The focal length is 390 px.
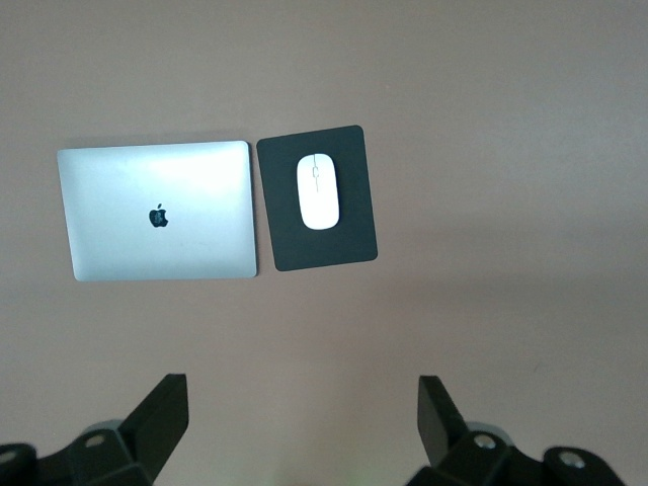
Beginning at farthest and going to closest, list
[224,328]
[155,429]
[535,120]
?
[224,328] > [535,120] > [155,429]

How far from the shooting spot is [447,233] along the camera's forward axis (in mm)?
611

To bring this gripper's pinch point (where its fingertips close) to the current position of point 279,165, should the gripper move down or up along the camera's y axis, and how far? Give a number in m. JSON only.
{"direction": "up", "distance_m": 0.188}

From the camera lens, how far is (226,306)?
64.5 centimetres

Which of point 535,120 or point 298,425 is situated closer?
point 535,120

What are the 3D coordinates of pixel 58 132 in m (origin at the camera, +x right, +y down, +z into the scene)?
(-0.423, -0.181, 0.611)

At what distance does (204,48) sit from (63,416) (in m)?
0.671

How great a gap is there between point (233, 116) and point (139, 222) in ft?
0.732

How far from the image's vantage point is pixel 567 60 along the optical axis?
564 mm

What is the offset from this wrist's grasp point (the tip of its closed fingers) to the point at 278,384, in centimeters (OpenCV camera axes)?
(-7.1, 17.0, 49.9)

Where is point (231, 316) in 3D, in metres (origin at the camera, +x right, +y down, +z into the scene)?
(-0.158, 0.114, 0.647)

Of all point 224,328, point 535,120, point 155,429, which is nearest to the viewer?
point 155,429

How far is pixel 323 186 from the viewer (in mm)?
594

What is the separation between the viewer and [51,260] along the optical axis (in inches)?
25.38

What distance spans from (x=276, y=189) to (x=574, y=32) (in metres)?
0.487

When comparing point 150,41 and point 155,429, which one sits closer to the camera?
point 155,429

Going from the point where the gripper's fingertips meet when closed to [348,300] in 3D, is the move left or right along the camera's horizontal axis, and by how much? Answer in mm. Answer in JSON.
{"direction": "right", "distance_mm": 45}

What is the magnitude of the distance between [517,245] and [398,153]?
23.6cm

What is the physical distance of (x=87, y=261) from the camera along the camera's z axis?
638 millimetres

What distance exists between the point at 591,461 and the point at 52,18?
0.790 m

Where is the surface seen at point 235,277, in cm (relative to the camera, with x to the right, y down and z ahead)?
(-14.6, 4.9, 62.7)

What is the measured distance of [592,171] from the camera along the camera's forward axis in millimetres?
586

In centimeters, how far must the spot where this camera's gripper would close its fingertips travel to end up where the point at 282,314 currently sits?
48.5

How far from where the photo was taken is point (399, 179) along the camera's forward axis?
1.972ft

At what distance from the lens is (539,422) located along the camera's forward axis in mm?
655

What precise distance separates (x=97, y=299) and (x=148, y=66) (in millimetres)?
383

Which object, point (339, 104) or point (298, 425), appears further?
point (298, 425)
